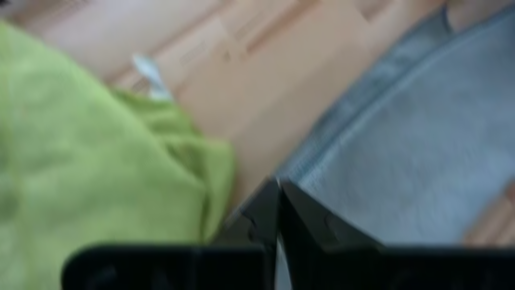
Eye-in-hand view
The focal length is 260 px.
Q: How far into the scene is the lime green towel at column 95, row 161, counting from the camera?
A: 0.157 metres
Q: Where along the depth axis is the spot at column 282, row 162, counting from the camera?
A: 0.206 metres
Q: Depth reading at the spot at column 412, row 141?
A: 0.224 metres
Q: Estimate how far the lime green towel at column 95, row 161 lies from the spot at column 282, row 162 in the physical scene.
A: 0.127 metres
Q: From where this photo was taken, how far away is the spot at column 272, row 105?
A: 0.212 metres
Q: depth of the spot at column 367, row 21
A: 0.243 metres
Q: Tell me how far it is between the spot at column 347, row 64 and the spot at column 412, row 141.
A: 0.088 metres
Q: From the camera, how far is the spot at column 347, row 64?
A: 0.231 metres
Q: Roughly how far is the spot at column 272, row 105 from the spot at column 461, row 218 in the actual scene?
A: 0.191 metres
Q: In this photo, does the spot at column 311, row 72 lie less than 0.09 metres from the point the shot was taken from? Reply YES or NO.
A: NO
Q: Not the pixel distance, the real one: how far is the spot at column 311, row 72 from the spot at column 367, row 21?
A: 0.081 metres
